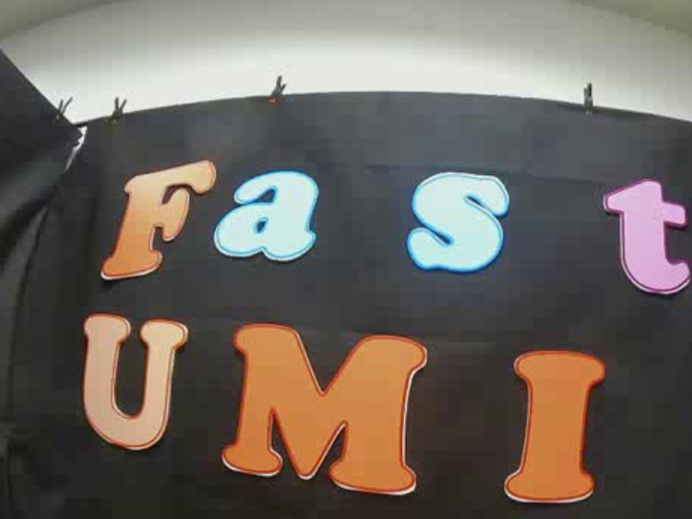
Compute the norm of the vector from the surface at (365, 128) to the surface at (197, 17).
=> 1.322 m
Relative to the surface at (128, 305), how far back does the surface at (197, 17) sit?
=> 0.773 m
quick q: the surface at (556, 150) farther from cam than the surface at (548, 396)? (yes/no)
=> Yes
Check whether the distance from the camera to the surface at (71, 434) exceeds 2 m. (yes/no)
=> No
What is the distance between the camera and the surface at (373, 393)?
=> 0.832 m
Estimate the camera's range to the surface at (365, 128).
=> 1.144 m
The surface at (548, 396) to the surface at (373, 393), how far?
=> 0.311 m
